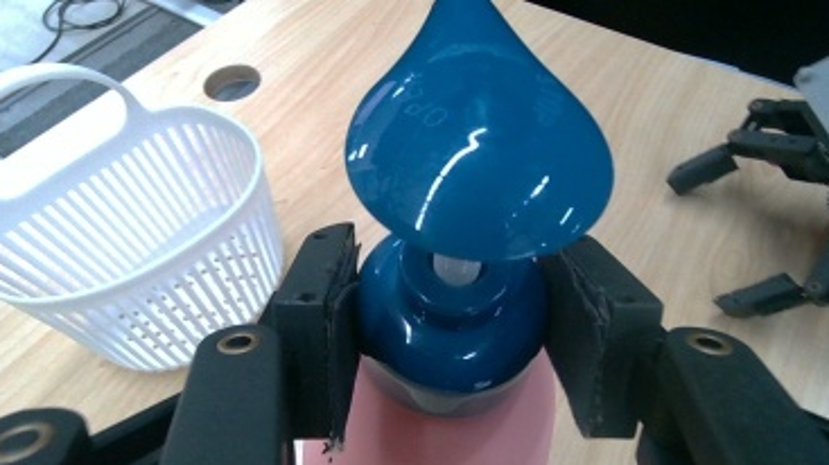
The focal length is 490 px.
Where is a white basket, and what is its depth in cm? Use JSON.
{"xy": [132, 251], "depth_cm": 30.4}
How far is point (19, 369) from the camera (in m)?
0.29
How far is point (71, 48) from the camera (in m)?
1.50
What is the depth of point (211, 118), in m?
0.27
